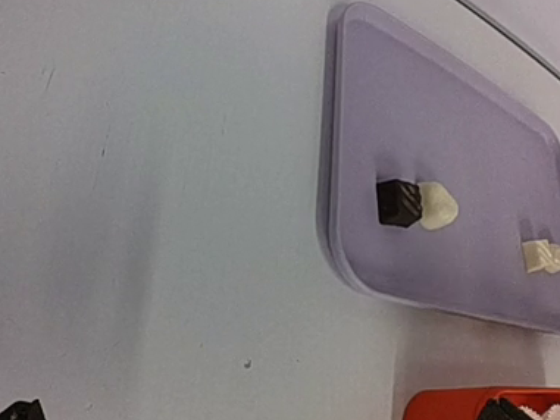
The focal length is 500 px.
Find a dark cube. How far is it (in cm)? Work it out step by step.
Pixel: (397, 196)
Edge pixels: (399, 179), (399, 226)
Span in the image = 226 - 179 = 47 px
Physical span ≈ 2.9 cm
Depth = focal length * physical span / span in the image = 500 * 2.9 / 47 = 30.9 cm
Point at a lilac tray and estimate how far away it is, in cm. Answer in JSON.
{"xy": [416, 116], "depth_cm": 36.1}
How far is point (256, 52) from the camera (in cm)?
30.2
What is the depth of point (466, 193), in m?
0.363
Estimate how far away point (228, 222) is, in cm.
25.3
